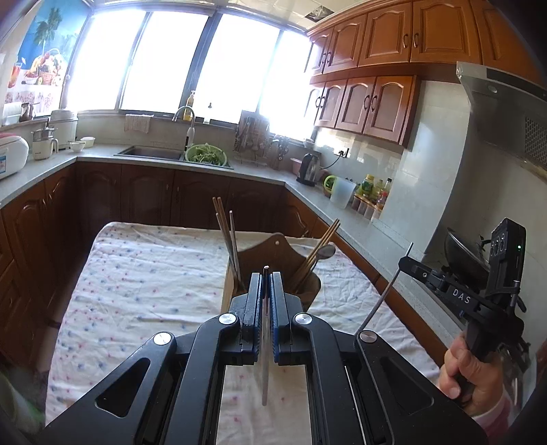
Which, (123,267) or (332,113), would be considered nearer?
(123,267)

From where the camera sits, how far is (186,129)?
1500 millimetres

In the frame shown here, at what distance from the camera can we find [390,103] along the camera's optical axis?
861 millimetres

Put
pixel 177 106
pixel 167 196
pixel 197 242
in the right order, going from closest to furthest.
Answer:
pixel 197 242 < pixel 167 196 < pixel 177 106

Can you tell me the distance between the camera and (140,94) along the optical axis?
139.2cm

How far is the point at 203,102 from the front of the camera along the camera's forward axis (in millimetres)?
1537

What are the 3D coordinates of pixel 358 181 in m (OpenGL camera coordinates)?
(0.713, 0.324, -1.445)

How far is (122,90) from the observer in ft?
4.230

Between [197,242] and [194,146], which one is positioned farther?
[194,146]

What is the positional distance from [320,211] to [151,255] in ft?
2.551

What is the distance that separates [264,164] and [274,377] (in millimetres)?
1613

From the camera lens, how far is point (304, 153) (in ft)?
6.247

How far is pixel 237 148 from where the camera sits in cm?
155.3

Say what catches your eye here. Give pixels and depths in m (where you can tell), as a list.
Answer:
- thin metal chopstick (265,359)
- metal spoon (325,253): 0.336 m

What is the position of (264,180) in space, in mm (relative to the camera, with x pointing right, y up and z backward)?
(9, 283, -1342)

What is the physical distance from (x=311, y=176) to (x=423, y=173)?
83.1 centimetres

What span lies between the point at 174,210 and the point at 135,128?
2.744ft

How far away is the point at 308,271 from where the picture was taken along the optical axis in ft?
1.170
